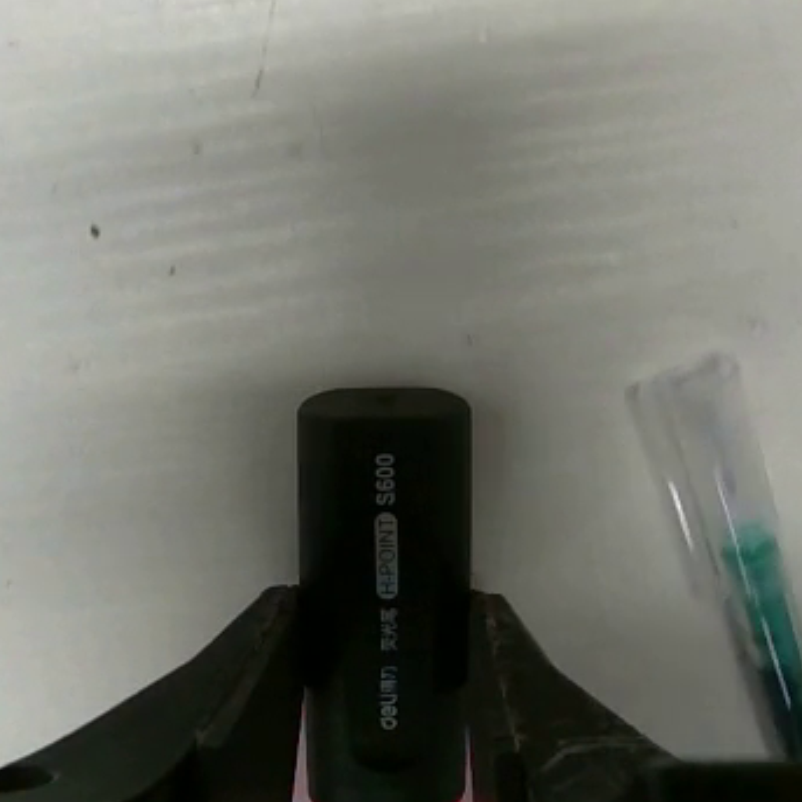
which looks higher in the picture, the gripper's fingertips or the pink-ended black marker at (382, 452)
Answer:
the pink-ended black marker at (382, 452)
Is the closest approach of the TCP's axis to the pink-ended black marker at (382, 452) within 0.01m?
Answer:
no
